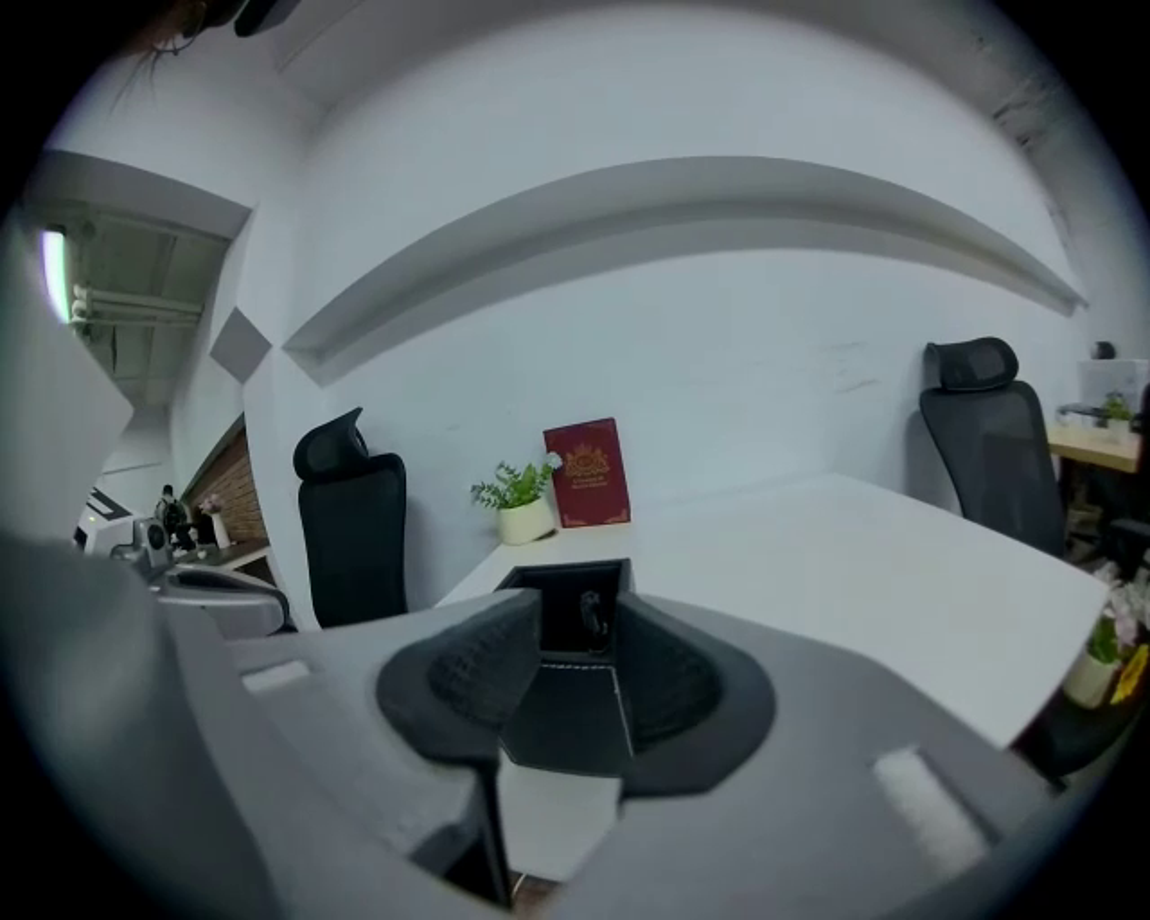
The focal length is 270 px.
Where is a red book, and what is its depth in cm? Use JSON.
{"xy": [588, 480], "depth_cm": 56.6}
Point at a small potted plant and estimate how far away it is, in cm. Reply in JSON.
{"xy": [516, 493], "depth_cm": 57.6}
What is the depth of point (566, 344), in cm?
60.5
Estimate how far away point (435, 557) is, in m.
0.75
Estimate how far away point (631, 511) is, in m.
0.62
